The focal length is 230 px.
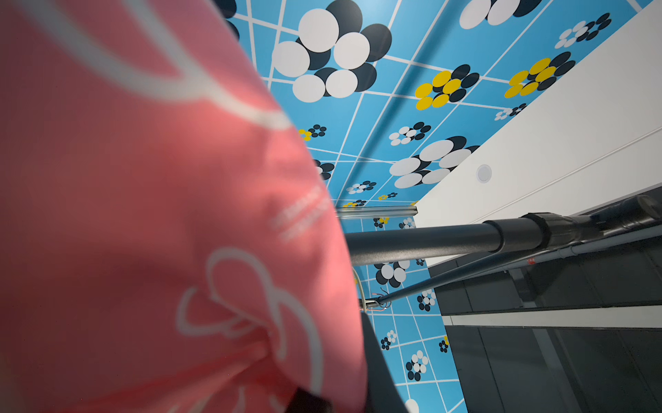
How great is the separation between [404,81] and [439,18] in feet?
0.327

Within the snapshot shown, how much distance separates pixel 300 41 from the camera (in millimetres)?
326

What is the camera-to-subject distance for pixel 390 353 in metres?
0.719

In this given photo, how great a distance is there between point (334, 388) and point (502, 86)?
0.566m

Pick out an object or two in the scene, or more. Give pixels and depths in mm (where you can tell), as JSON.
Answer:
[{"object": "white panel", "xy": [573, 125]}, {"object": "pink jacket", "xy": [150, 221]}, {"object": "black rail", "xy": [429, 242], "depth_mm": 172}, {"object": "blue flowered wall", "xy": [394, 107], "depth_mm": 463}, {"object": "thinner bar", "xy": [433, 282]}]

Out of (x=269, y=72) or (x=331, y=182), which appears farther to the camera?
(x=331, y=182)

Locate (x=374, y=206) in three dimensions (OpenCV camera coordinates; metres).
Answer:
(0.126, 0.043, 0.900)

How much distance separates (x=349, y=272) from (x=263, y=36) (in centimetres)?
34.0

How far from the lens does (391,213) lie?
926 mm

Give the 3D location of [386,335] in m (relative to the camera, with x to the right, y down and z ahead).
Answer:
(0.143, 0.423, 0.739)

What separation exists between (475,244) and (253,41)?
1.154ft

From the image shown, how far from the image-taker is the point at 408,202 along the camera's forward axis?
36.05 inches

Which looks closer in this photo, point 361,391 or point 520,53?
point 361,391

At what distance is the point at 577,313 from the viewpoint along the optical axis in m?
1.281

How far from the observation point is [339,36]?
327 millimetres

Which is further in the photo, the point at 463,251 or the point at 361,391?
the point at 463,251

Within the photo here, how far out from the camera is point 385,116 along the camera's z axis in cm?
48.0

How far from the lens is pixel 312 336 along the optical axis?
69mm
